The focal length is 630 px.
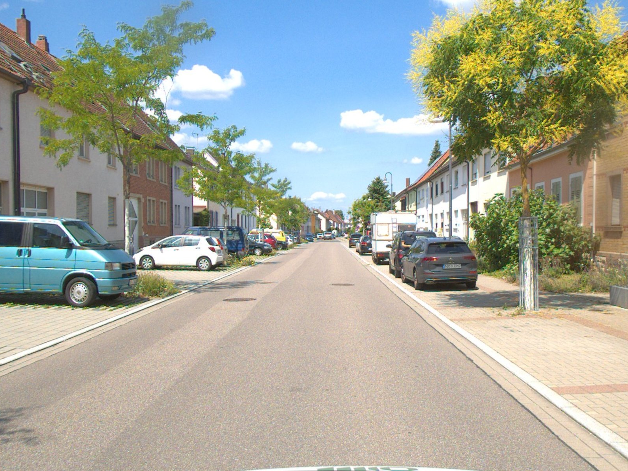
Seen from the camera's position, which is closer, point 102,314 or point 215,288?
point 102,314

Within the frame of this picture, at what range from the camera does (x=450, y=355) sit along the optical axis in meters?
8.38

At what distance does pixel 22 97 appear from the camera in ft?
81.8

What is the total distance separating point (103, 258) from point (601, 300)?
1134 centimetres

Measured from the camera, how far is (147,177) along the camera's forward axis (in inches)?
1660

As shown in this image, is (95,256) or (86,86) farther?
(86,86)

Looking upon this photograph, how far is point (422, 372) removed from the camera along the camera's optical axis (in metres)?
7.21

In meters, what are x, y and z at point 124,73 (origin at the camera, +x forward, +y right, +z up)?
(14.86, -4.40, 3.59)

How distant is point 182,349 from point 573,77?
7615 mm

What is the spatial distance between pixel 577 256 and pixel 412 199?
56.9 m

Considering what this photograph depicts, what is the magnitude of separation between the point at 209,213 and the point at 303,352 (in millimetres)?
55581

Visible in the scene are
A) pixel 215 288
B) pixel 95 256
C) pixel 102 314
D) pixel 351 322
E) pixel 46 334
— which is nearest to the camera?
pixel 46 334

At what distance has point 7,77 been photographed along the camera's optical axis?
2326 cm

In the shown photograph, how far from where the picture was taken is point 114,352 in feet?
28.1

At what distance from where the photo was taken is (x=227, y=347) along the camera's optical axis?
8759 millimetres

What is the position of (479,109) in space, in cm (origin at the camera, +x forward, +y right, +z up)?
(1142, 300, 218)

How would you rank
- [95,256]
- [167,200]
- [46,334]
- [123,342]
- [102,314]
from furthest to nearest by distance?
[167,200]
[95,256]
[102,314]
[46,334]
[123,342]

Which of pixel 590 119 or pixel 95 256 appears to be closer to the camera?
pixel 590 119

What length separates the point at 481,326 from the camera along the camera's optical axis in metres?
11.0

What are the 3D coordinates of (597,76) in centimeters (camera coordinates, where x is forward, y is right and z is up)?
(1051, 477, 255)

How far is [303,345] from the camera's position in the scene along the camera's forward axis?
9089 millimetres

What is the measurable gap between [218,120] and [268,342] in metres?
10.3

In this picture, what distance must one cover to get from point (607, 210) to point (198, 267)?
54.2 ft
